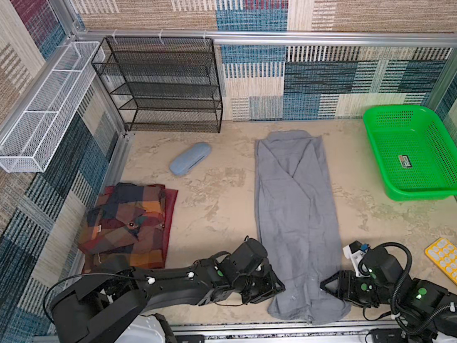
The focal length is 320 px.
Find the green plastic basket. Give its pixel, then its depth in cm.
(415, 159), 111.5 cm
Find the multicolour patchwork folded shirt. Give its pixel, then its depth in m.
(101, 220), 0.919 m
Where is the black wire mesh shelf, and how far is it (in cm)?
(157, 85), 113.8 cm
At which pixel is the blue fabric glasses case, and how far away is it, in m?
(198, 152), 1.113 m
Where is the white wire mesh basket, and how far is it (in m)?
(30, 142), 0.720 m
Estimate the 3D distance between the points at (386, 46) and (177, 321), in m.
1.021
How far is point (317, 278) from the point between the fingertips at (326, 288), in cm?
3.3
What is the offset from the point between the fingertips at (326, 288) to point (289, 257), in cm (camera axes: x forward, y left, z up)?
5.9, 9.0, 6.1
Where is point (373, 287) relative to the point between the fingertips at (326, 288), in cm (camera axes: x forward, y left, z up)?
-11.5, -8.3, 5.3
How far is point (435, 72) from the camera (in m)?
1.120
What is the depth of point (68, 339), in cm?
42.5
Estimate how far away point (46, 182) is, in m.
0.833
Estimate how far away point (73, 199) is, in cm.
94.8
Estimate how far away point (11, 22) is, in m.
0.729
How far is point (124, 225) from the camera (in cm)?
89.7
